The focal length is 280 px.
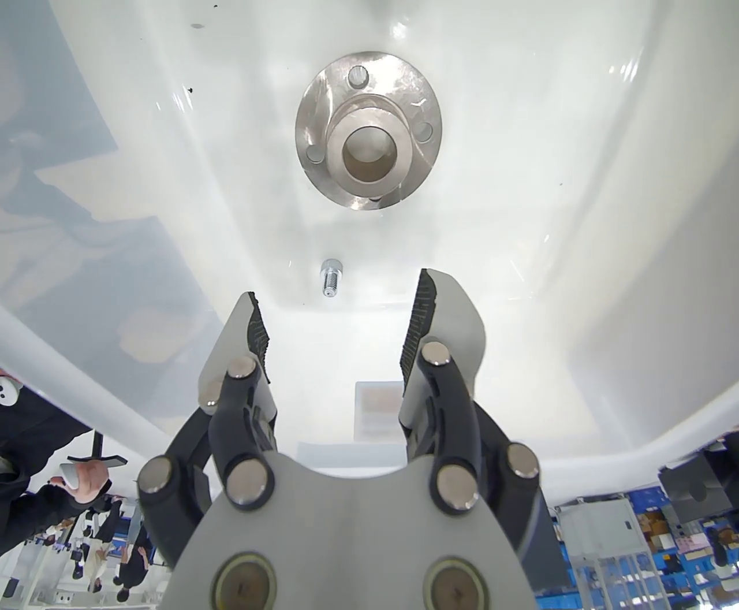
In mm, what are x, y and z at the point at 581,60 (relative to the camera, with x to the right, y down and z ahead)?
(83, -85, 88)

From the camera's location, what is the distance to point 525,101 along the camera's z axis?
0.098m

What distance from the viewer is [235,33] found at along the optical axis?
87 mm

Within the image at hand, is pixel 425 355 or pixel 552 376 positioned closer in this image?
pixel 425 355

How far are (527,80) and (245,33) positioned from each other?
100mm

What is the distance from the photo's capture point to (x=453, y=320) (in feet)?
0.306

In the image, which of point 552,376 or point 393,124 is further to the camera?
point 552,376

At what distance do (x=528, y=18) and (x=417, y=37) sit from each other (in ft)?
0.124

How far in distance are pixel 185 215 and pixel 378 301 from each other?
0.376ft

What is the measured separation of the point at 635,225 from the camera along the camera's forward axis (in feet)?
0.432

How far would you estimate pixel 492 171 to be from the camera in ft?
0.386

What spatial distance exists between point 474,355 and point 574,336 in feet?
0.544

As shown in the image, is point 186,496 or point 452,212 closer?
point 186,496

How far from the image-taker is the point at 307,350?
215 millimetres

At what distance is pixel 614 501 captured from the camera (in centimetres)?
383.5

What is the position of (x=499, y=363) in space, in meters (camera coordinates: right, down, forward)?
(0.119, 0.054, 0.221)

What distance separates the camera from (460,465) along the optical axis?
0.061 meters
